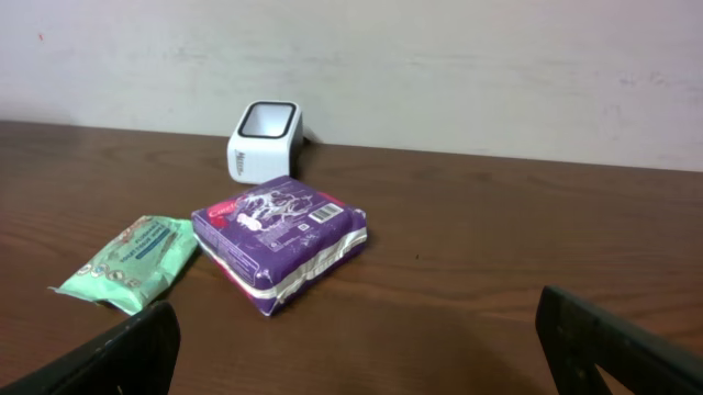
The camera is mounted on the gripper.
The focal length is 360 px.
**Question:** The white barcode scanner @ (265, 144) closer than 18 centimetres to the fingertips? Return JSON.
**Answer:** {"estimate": false}

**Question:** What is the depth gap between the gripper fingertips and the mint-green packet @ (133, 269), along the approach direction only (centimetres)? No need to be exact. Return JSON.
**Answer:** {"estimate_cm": 18}

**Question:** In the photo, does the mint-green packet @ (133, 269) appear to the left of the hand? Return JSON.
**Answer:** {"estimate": true}

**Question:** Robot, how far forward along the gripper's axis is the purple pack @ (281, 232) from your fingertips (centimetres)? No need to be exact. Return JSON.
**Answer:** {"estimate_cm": 20}

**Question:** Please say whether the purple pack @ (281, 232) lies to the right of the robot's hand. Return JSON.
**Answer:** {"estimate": false}

